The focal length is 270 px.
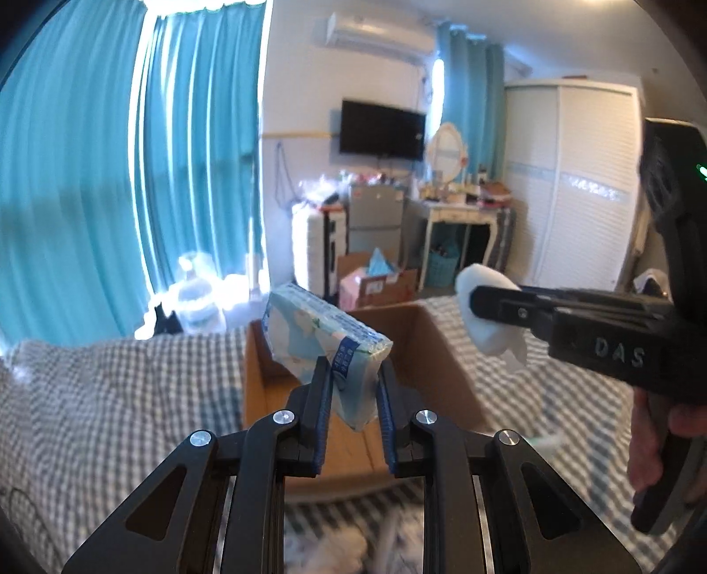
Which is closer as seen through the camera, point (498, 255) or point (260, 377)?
point (260, 377)

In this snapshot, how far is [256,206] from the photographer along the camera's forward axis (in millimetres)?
1827

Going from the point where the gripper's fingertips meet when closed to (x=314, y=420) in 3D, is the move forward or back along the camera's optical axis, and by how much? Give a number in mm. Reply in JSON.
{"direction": "back", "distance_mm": 55}

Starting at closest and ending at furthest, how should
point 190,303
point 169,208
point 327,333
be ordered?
point 327,333, point 190,303, point 169,208

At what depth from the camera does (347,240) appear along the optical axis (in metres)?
1.736

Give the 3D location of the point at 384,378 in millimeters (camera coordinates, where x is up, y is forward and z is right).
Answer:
(-29, 93, 12)

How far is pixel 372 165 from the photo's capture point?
6.165ft

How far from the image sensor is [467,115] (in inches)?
72.25

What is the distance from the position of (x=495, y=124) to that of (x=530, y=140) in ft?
1.234

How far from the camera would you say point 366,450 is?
0.278m

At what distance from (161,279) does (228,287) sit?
0.564 m

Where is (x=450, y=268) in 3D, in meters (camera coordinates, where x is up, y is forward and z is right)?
(0.232, 2.039, 0.786)

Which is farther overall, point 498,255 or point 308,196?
point 498,255

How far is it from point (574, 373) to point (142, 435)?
2.087ft

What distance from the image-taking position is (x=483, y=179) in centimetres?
213.7

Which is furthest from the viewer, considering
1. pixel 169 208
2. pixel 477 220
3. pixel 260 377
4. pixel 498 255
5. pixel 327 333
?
pixel 498 255

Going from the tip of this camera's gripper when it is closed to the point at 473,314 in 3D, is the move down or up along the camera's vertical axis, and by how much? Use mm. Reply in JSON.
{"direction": "up", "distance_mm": 26}

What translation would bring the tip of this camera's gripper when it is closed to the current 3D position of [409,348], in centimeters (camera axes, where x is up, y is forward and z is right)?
(-3.4, 23.3, 8.1)

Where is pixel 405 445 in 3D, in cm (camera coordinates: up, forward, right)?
(-4.0, 6.5, 1.5)

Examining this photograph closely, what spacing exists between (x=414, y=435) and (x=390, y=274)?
4.883 ft

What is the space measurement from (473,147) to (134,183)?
2723 mm

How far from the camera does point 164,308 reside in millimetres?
1505

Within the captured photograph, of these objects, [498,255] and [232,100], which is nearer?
[232,100]

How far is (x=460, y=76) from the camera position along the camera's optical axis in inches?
64.24

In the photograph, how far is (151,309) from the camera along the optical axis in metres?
1.534

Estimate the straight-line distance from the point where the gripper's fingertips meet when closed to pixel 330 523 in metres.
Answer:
0.218

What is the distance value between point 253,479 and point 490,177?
281.7 centimetres
